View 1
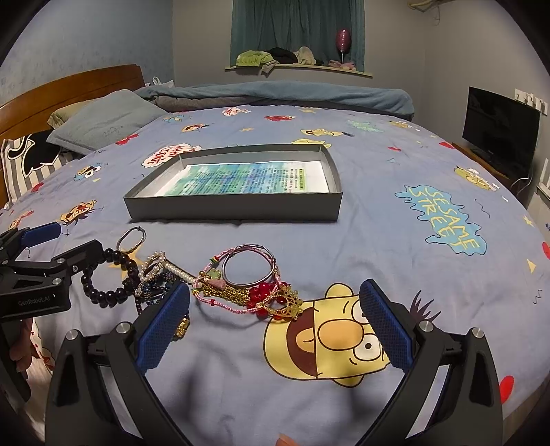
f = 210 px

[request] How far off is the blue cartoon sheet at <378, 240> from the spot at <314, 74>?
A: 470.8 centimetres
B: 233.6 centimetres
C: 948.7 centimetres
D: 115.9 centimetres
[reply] B
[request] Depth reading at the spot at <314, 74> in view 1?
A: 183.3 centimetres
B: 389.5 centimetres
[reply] A
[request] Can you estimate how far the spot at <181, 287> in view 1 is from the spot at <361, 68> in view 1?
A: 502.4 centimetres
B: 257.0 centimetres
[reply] B
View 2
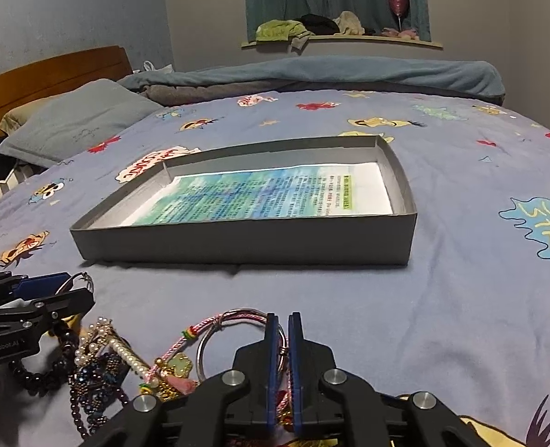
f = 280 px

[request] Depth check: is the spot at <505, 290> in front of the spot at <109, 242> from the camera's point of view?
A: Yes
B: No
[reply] A
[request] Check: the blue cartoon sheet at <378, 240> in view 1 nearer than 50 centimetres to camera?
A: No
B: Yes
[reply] B
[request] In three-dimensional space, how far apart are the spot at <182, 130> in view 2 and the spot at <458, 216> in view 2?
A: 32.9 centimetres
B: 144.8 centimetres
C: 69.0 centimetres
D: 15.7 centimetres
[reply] C
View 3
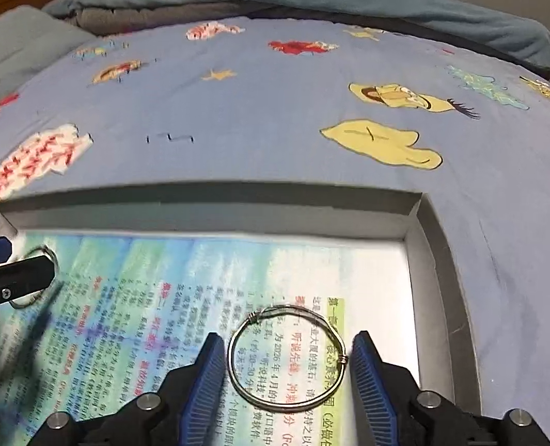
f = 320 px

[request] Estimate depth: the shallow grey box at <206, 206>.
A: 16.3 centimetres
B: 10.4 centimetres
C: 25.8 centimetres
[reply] A
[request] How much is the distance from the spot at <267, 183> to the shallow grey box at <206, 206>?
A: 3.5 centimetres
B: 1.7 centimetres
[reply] A
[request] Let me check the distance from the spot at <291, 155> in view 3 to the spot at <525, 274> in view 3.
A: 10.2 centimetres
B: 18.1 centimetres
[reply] B
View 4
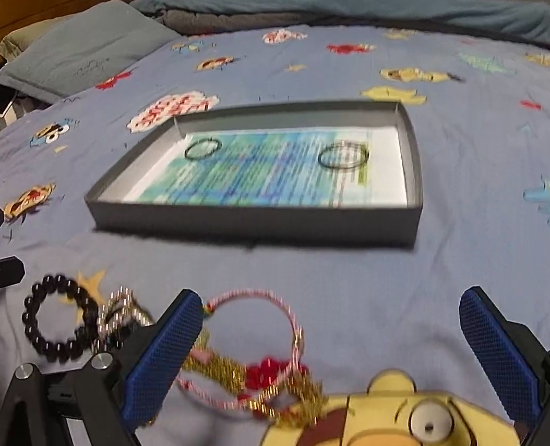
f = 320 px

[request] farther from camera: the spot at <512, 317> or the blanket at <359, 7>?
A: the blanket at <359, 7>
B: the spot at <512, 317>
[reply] A
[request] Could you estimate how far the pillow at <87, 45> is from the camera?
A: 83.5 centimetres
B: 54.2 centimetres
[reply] A
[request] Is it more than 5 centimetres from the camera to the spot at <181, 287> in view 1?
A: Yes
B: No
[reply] A
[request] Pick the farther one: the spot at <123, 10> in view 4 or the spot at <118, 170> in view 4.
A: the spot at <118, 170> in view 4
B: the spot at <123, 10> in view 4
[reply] B
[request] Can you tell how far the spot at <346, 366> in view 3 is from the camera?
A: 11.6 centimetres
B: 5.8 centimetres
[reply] A
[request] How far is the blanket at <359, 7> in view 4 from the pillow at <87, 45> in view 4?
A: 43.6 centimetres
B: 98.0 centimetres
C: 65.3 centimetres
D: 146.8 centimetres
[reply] B
